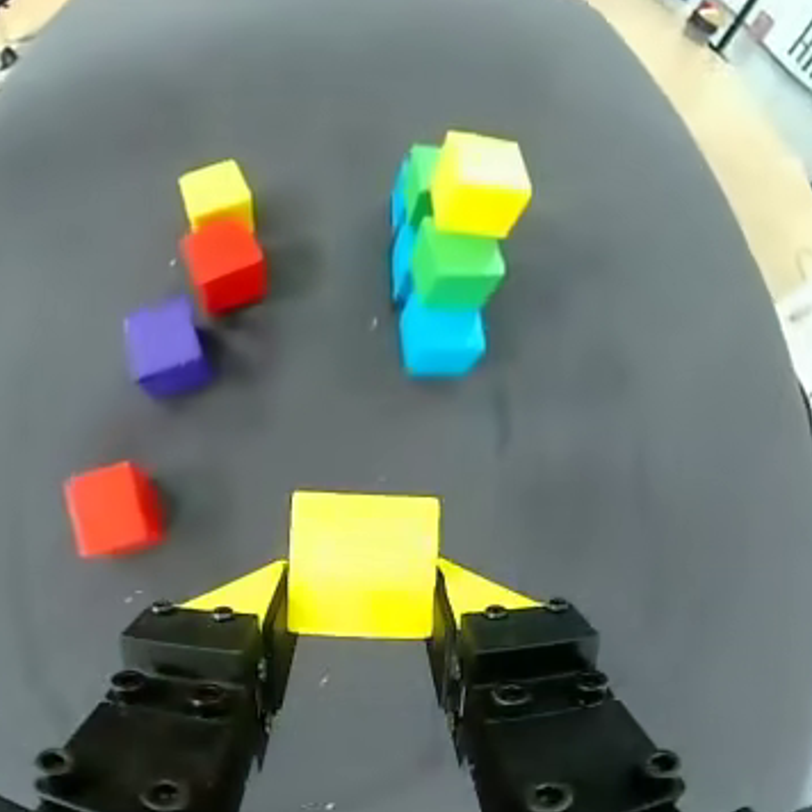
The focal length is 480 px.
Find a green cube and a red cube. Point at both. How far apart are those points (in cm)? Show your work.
Green cube: at (457, 265), depth ≈ 18.3 cm
Red cube: at (117, 512), depth ≈ 15.7 cm
Difference across the image ≈ 15.9 cm
Depth difference = 18.3 − 15.7 = 2.6 cm
Distance = √(difference across the image² + depth difference²) = √(15.9² + 2.6²) = 16.1 cm
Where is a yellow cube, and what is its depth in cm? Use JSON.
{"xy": [482, 179], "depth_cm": 16.2}
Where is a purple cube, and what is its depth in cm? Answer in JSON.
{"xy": [163, 340], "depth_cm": 18.3}
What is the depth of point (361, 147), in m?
0.277
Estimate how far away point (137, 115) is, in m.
0.262
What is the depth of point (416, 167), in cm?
20.4
